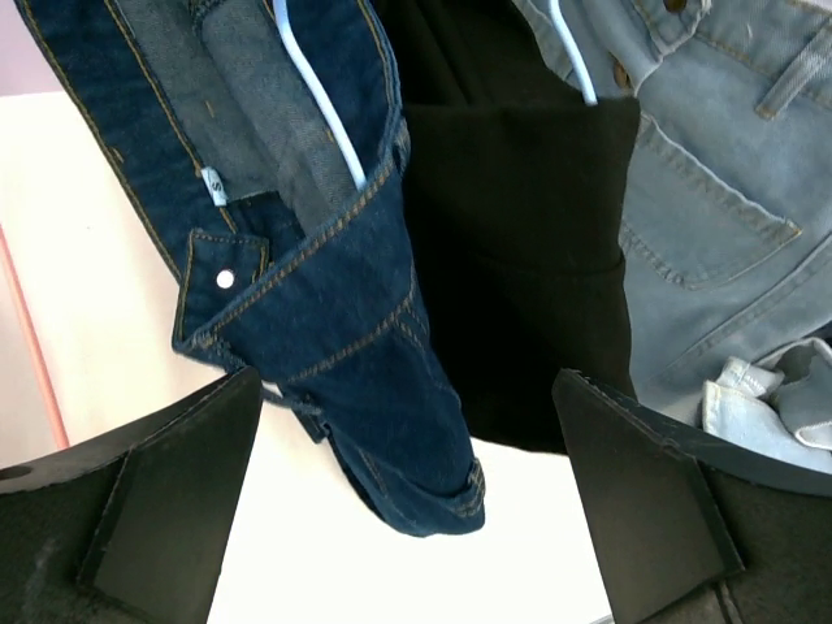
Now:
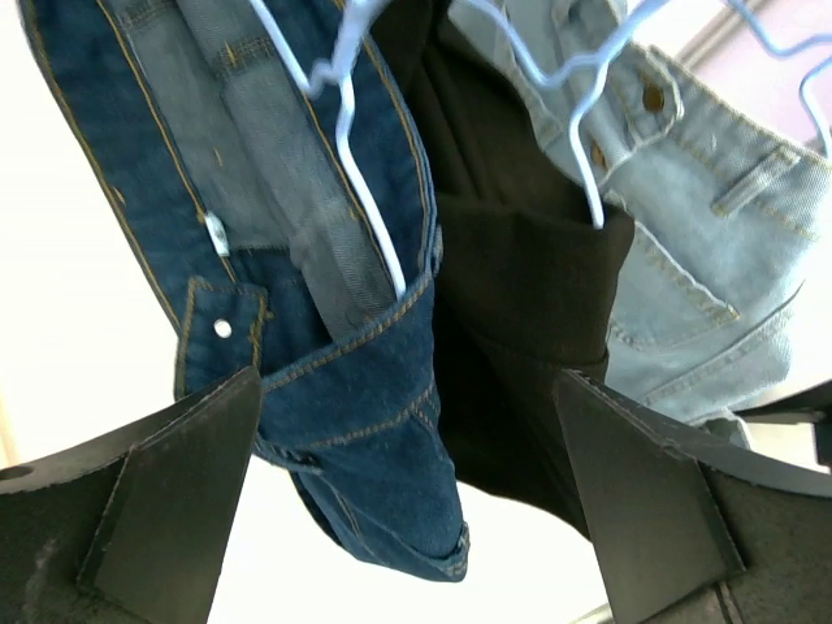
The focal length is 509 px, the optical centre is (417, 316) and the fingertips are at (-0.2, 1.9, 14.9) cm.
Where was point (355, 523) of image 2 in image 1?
[382, 482]
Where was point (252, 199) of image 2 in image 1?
[244, 145]
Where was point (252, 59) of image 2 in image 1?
out of view
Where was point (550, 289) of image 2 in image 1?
[547, 188]
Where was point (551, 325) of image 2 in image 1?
[554, 230]
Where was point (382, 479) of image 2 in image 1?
[379, 410]
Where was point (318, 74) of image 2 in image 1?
out of view
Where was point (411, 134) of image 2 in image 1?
[378, 36]
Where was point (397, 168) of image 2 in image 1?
[367, 74]
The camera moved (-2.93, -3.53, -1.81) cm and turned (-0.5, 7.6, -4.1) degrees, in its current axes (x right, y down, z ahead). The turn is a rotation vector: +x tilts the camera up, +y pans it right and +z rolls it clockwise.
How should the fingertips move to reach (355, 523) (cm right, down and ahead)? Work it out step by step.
In image 1: (382, 482)
Lens distortion: small
Corrected for the turn = (382, 482) rotated by (0.5, -7.6, 4.1) degrees = (301, 475)
Parallax in x = 301 - 355 = -54 px
Pixels from centre = 301 - 417 = -116 px
Depth = (focal length × move right - pixels from centre × move ahead) / parallax = (509 × (-2.93) - (-116) × (-1.81)) / (-54) = (-1491.37 - 209.96) / (-54) = -1701.33 / (-54) = 31.5 cm
Right of the camera = (x - centre x) × depth / focal length = (355 - 417) × 31.5 / 509 = -3.8 cm
Down from the camera = (y - centre y) × depth / focal length = (523 - 316) × 31.5 / 509 = 12.8 cm
From the fingertips = (right, down, depth) - fingertips = (-3.8, 12.8, 31.5) - (-0.2, 1.9, 14.9) = (-3.6, 10.9, 16.6) cm
If I closed now, would that point be between the fingertips? no
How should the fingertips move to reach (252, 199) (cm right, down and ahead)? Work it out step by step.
In image 1: (244, 145)
Lens distortion: small
Corrected for the turn = (244, 145) rotated by (0.5, -7.6, 4.1) degrees = (178, 115)
Parallax in y = 115 - 199 = -84 px
Pixels from centre = 115 - 316 = -201 px
Depth = (focal length × move down - pixels from centre × move ahead) / parallax = (509 × (-3.53) - (-201) × (-1.81)) / (-84) = (-1796.77 - 363.81) / (-84) = -2160.58 / (-84) = 25.7 cm
Right of the camera = (x - centre x) × depth / focal length = (252 - 417) × 25.7 / 509 = -8.3 cm
Down from the camera = (y - centre y) × depth / focal length = (199 - 316) × 25.7 / 509 = -5.9 cm
From the fingertips = (right, down, depth) - fingertips = (-8.3, -5.9, 25.7) - (-0.2, 1.9, 14.9) = (-8.1, -7.8, 10.8) cm
If I closed now, would that point be between the fingertips? no
